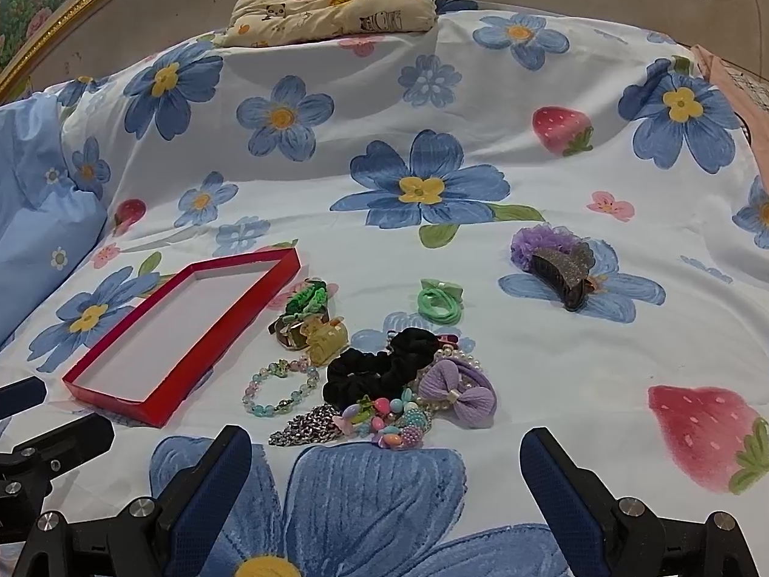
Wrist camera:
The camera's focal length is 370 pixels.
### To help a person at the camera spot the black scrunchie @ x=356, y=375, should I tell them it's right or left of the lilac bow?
left

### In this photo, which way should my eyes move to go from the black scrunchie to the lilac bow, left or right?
right

